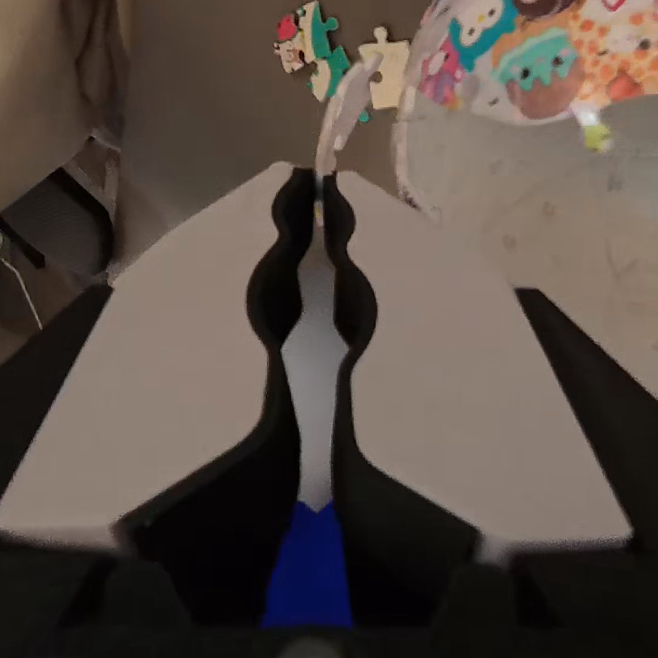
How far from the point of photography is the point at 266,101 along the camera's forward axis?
0.322 m

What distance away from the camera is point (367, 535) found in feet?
0.252

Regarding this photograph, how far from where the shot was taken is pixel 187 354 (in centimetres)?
8.4

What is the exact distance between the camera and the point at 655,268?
118mm

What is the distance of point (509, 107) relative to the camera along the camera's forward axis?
113 mm
